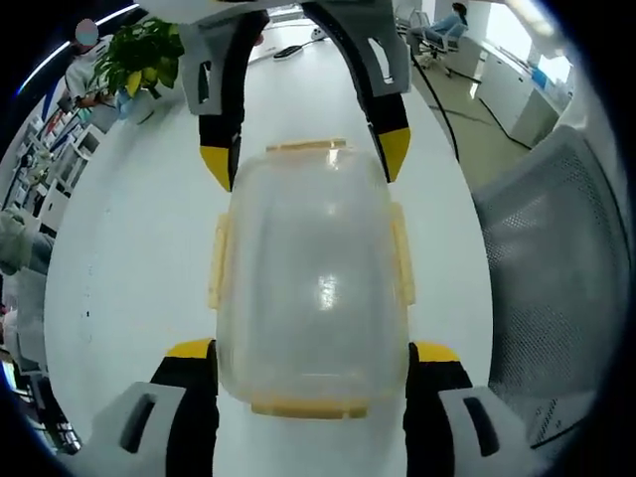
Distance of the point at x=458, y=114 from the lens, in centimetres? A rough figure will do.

approximately 133cm

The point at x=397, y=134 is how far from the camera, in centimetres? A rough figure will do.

approximately 10cm

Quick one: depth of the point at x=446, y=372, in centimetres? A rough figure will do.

approximately 6cm

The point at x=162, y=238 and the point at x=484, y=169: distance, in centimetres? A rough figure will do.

approximately 180cm

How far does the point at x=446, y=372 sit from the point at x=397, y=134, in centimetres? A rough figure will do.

approximately 13cm

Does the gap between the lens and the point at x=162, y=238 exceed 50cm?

nope

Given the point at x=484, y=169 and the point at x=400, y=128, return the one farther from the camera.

the point at x=484, y=169

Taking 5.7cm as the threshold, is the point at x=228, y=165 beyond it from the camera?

yep

